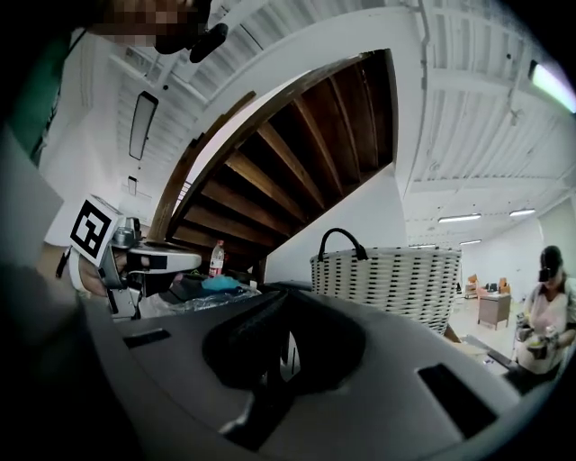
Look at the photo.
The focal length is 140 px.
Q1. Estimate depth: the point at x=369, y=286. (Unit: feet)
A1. 0.7 ft

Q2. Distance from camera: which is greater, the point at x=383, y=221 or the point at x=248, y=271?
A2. the point at x=248, y=271

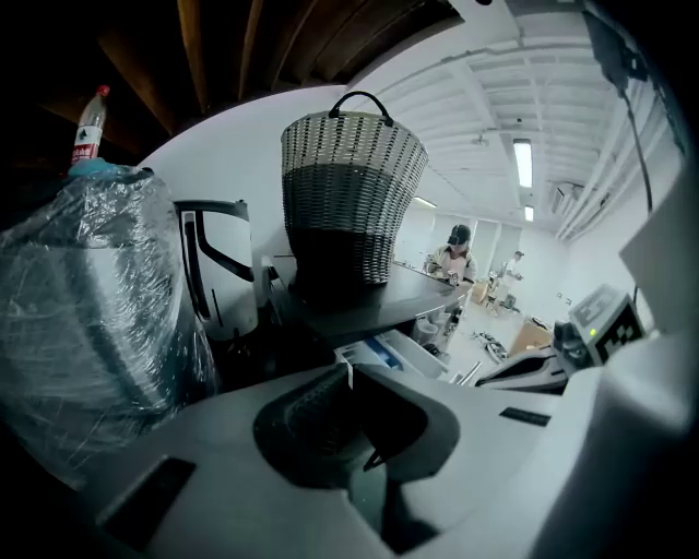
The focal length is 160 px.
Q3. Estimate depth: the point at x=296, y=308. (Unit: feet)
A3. 1.0 ft

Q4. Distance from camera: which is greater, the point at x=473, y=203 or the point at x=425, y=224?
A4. the point at x=425, y=224

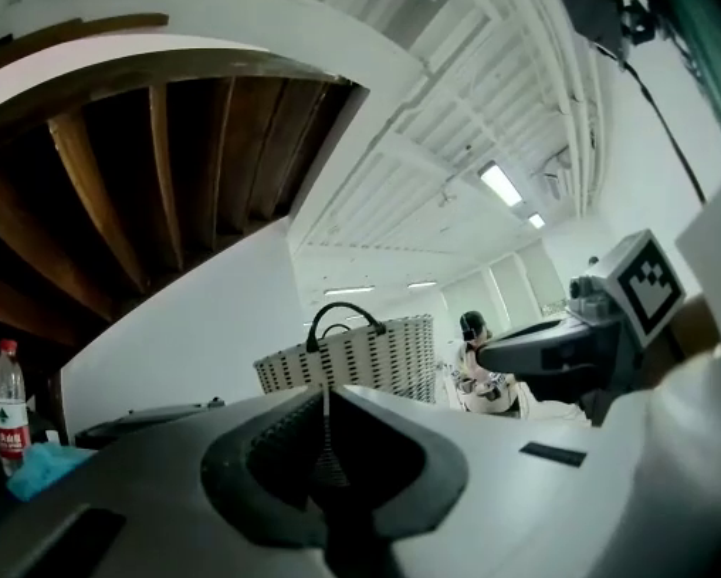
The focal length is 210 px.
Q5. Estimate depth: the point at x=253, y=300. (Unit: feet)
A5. 4.8 ft

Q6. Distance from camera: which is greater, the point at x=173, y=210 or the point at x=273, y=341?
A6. the point at x=273, y=341

